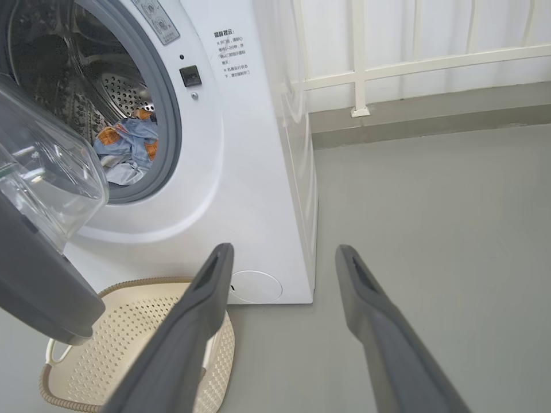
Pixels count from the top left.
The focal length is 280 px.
Depth of the point at 476,81 from the viewer? Use centimetres. Round it.
Answer: 105 centimeters
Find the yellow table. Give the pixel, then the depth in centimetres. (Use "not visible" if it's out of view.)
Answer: not visible
Give a pixel on a white railing, and its distance along the optical axis in centimetres. (Use "not visible" if it's out of view.)
Answer: 427,66, 95 centimeters
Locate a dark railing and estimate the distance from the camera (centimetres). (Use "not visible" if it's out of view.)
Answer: not visible
